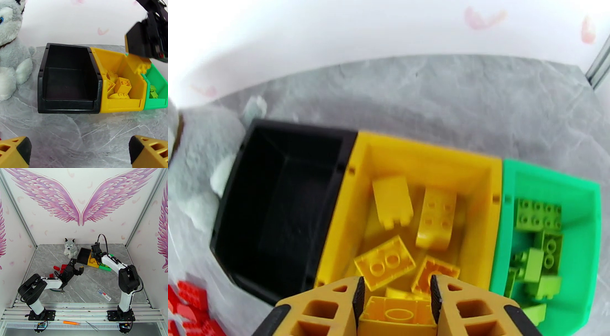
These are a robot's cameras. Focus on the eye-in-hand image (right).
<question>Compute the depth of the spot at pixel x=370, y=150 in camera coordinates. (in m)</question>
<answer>around 0.191 m</answer>
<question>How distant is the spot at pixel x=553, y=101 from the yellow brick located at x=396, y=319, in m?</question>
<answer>around 0.364 m</answer>
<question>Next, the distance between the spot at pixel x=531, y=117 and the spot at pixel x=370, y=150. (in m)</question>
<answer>around 0.234 m</answer>
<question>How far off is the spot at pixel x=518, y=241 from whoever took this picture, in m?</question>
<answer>around 0.216 m</answer>
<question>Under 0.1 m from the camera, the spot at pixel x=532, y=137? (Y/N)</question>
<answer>N</answer>
